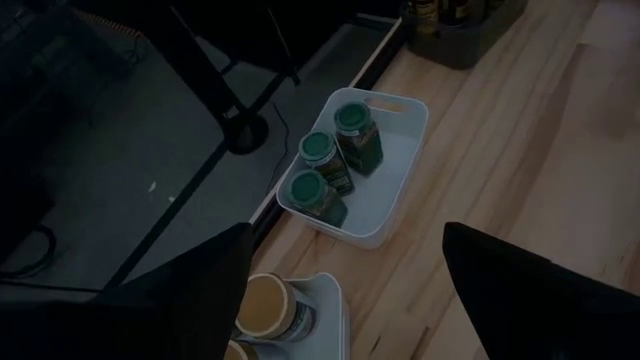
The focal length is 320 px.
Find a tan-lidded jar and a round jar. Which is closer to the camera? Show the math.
Tan-lidded jar: at (276, 315), depth: about 29.6 cm
Round jar: at (356, 126), depth: about 38.0 cm
Comparison: 29.6 < 38.0
Closer to the camera: tan-lidded jar
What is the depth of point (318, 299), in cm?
37.1
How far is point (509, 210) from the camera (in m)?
0.395
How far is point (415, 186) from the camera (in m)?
0.443
